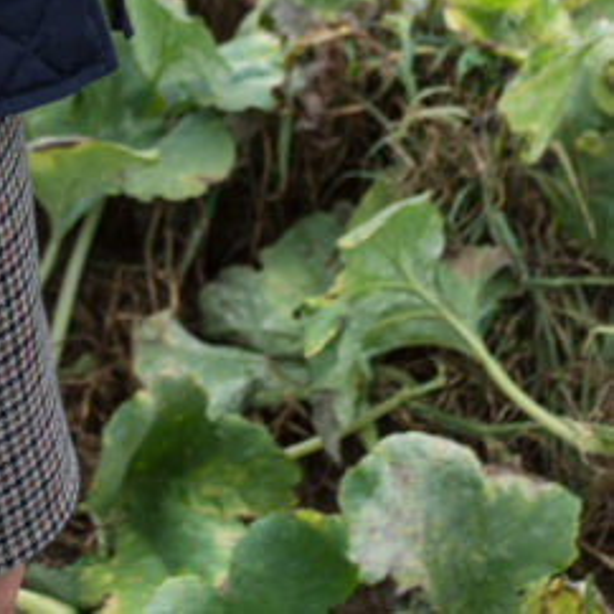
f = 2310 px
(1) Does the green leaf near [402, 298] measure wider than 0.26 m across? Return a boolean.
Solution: False
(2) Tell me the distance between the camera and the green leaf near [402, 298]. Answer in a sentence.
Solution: The image puts the green leaf near [402, 298] at a depth of 1.91 m.
